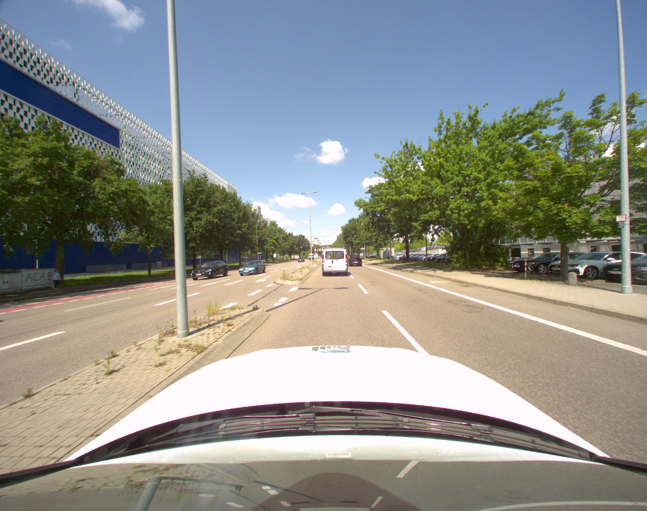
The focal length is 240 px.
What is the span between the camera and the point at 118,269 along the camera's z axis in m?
39.0

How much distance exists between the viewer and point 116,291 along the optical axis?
51.8 feet

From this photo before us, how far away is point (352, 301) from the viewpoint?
7.89 m

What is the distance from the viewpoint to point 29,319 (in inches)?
298

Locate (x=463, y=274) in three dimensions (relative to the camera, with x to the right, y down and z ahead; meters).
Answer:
(8.37, 1.26, 14.98)

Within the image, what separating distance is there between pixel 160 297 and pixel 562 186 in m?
17.4

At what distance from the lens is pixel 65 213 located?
17.5 metres

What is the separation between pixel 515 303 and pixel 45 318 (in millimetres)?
14756

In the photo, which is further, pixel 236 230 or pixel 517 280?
pixel 236 230

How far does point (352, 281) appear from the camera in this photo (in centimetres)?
1357

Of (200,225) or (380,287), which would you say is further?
(200,225)

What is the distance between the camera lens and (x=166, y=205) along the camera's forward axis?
1258 inches

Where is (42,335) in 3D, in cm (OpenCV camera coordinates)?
(-648, 182, 550)

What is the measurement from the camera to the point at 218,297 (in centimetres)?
973

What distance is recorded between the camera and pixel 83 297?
13.1 m

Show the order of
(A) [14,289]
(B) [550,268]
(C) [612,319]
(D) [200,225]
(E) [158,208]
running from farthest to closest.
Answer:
(D) [200,225]
(E) [158,208]
(A) [14,289]
(B) [550,268]
(C) [612,319]

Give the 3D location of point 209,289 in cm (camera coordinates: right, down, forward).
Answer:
(-650, 188, 1322)

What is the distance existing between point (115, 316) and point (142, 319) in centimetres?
130

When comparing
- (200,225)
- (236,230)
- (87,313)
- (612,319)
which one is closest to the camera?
(612,319)

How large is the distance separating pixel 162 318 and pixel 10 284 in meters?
19.8

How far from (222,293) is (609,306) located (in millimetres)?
12850

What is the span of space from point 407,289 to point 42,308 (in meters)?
15.6

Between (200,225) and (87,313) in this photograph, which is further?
(200,225)
